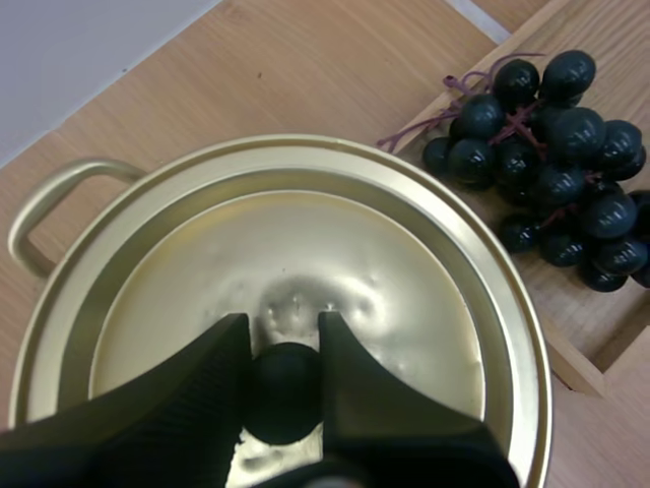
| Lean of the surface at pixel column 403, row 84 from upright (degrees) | 90 deg |
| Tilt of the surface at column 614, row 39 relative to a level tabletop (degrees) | 1 deg |
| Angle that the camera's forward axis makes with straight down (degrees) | 12 deg |
